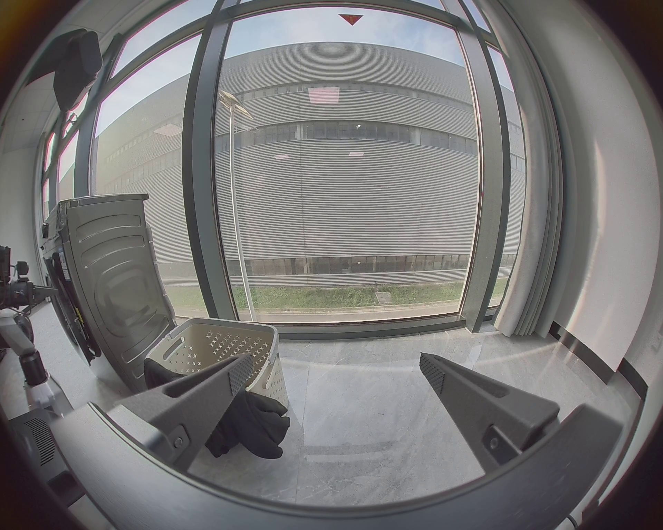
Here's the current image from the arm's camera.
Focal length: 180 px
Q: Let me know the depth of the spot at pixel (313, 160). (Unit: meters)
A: The spot at pixel (313, 160) sits about 0.734 meters away.
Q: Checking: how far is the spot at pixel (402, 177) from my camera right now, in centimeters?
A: Maybe 76.4 centimeters.
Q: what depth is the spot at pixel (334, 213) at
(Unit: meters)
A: The spot at pixel (334, 213) sits about 0.815 meters away.
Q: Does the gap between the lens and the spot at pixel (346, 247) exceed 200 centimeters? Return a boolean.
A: false
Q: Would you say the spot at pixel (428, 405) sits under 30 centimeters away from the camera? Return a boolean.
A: false
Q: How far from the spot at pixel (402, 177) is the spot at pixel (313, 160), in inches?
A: It comes to 16.6 inches.
